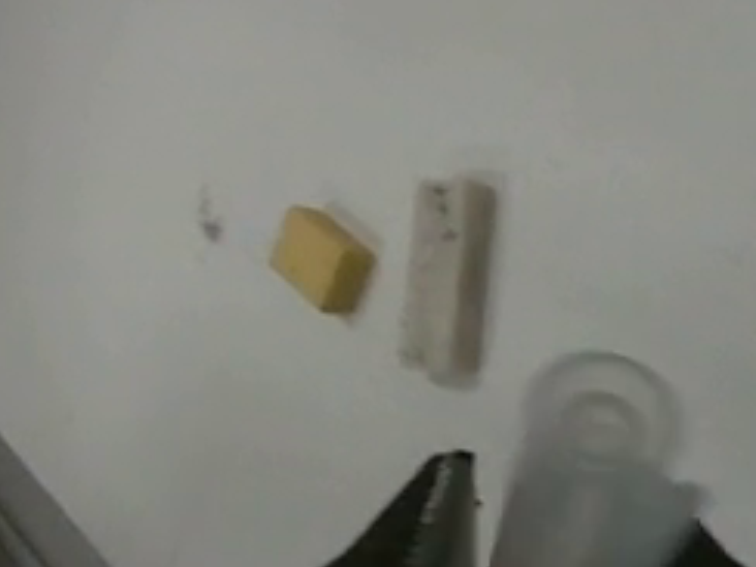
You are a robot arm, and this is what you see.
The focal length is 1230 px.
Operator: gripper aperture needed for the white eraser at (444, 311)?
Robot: 0.9 inches.
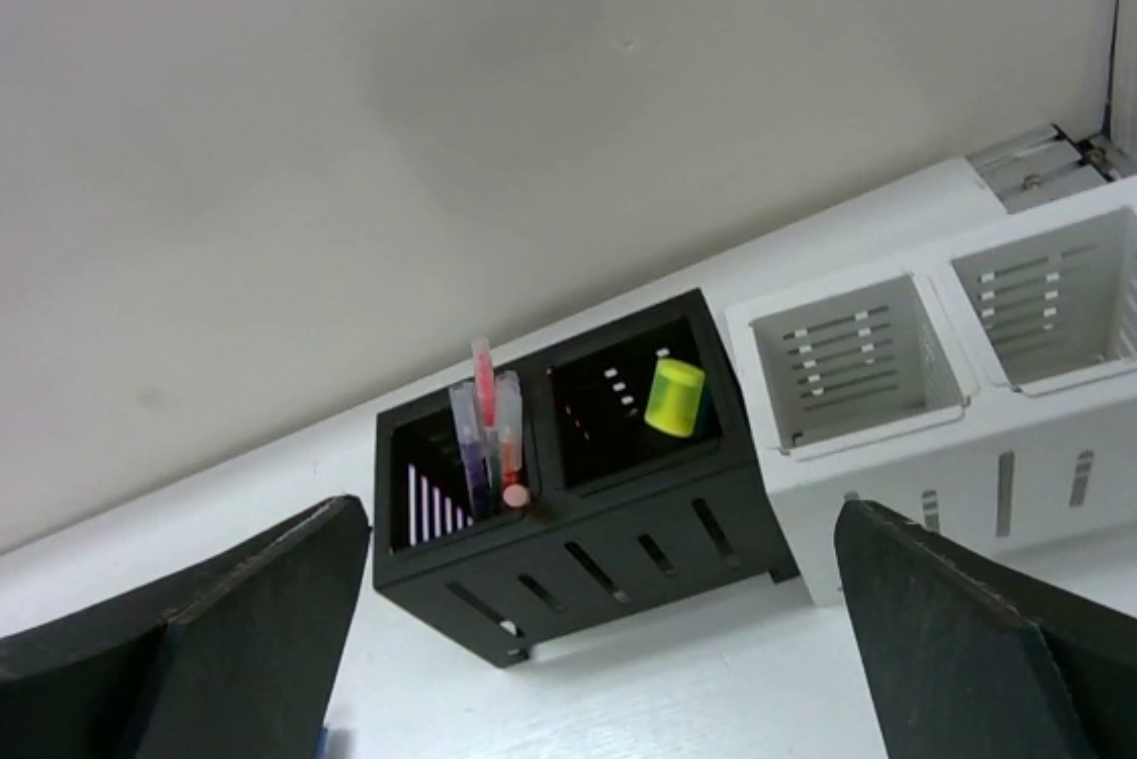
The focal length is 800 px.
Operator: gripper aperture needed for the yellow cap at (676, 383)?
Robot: 1.0 inches.
